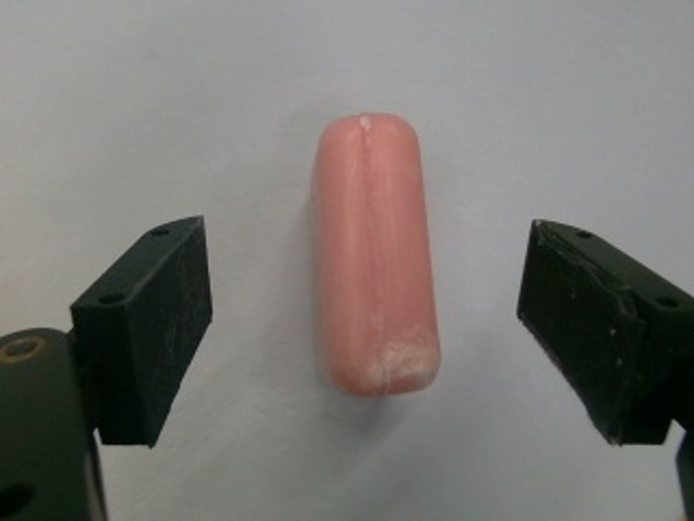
physical length of the soap bar at pixel (376,296): 7.4 cm
